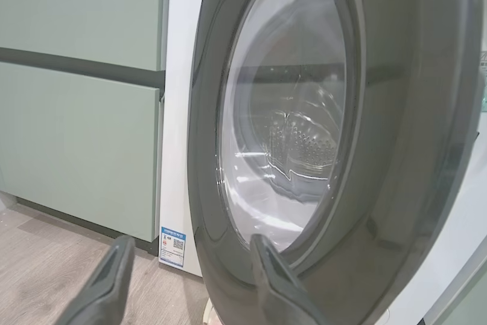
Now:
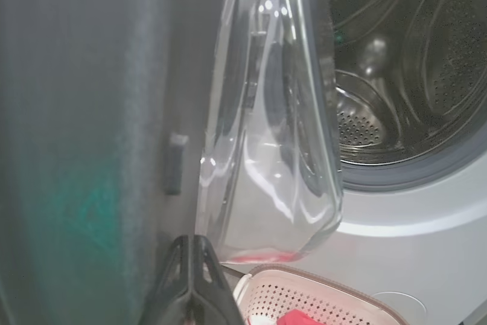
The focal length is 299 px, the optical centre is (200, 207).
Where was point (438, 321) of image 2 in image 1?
[401, 320]
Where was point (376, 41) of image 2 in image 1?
[333, 75]
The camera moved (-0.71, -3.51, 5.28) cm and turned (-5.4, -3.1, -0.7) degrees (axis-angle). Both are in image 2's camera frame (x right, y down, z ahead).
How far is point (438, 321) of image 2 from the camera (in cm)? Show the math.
Same point in image 1: (401, 320)
Lens distortion: too large to triangulate
Depth ≈ 56.5 cm
